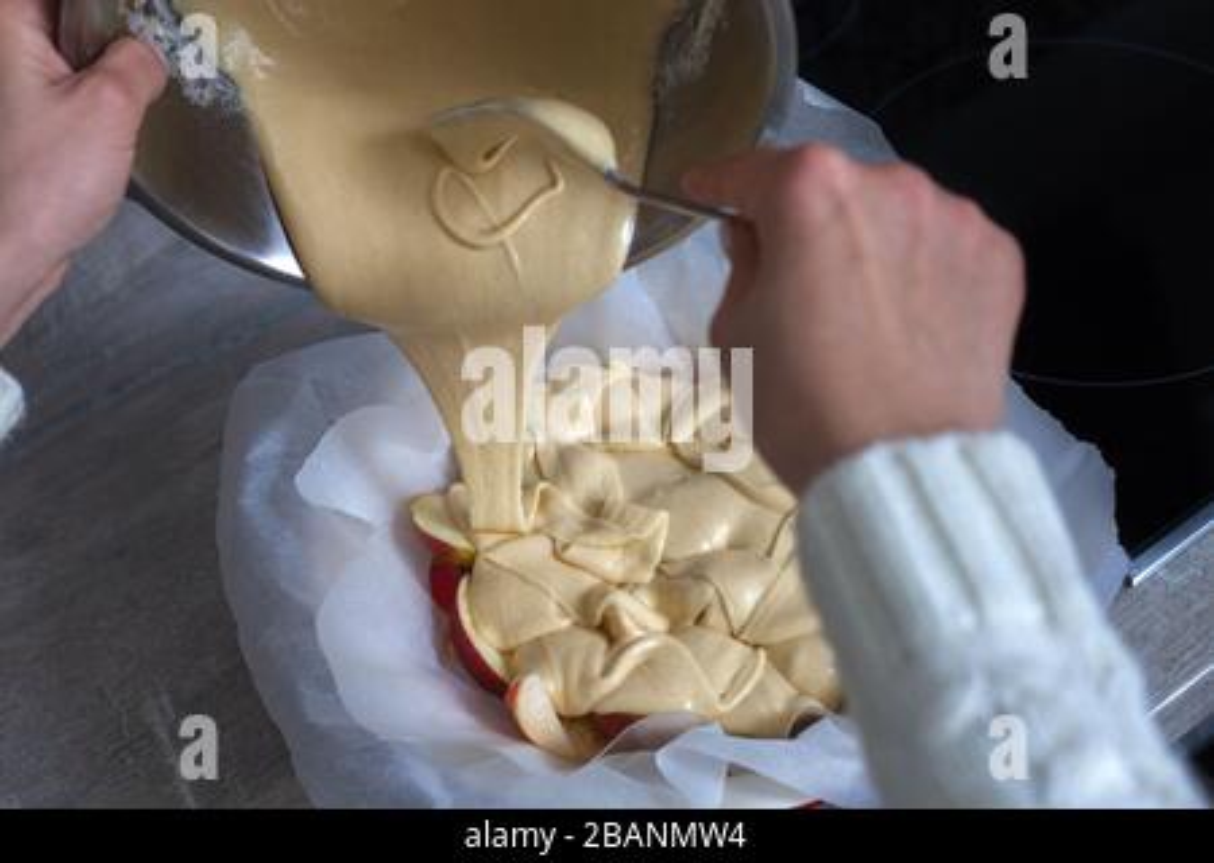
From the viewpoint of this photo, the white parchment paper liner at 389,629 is 38.1 inches away.
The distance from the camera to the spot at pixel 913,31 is 45.2 inches.
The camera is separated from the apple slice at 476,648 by 38.4 inches.
